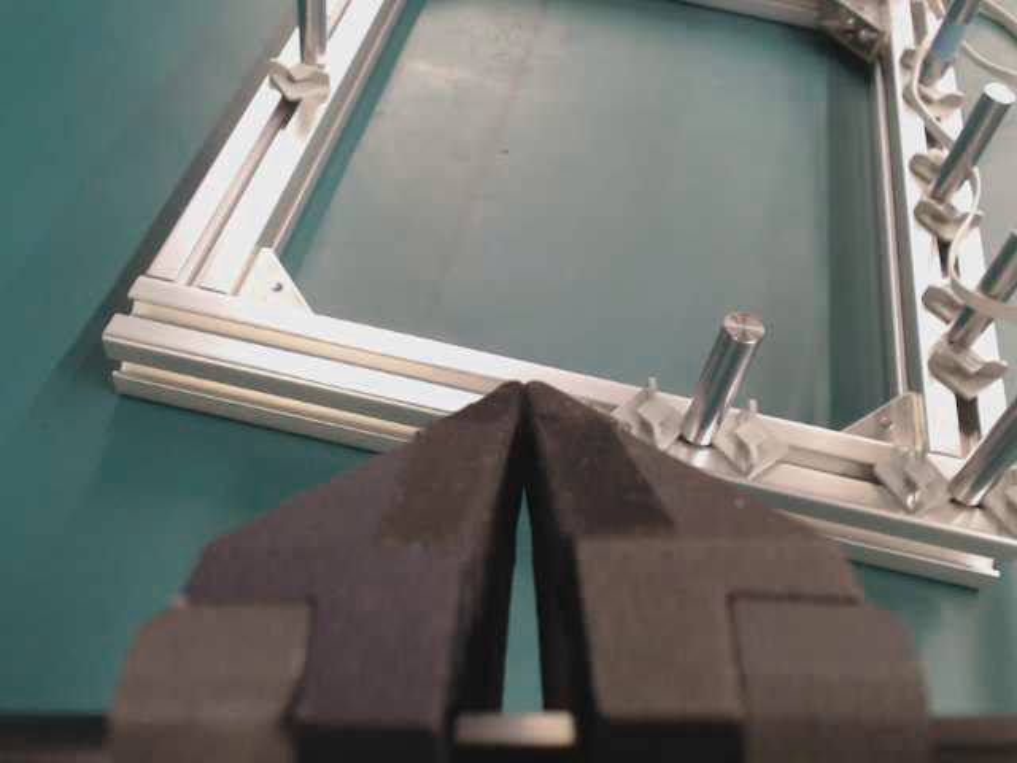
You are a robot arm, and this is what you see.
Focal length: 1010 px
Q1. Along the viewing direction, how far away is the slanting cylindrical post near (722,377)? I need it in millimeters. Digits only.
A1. 304

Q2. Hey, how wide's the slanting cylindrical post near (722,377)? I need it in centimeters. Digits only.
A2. 1.2

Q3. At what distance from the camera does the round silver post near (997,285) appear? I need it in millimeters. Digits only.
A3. 344

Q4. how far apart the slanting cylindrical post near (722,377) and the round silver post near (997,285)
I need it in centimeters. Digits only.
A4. 11.5

